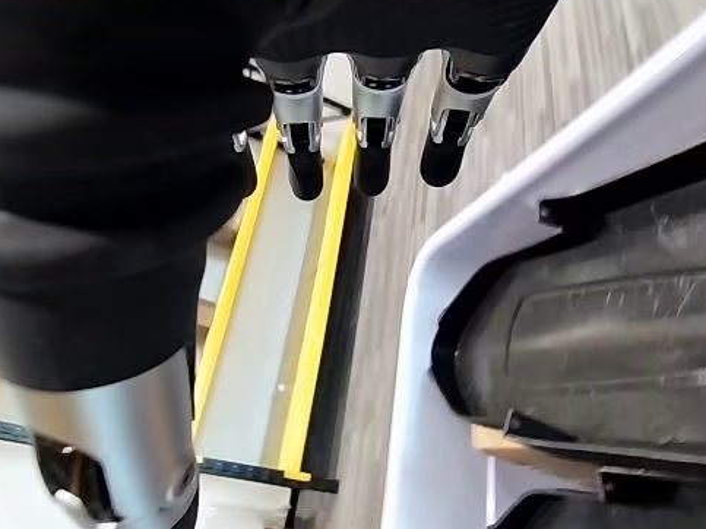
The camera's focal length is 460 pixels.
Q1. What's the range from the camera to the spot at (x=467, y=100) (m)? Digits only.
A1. 0.140

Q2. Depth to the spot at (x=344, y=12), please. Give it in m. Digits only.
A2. 0.076

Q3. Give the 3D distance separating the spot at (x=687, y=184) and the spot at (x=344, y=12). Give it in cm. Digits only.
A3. 23.7

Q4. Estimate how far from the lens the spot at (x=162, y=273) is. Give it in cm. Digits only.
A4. 6.4

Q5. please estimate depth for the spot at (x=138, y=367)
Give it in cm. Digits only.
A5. 6.9

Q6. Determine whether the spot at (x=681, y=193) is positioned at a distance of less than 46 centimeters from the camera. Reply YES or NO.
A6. YES

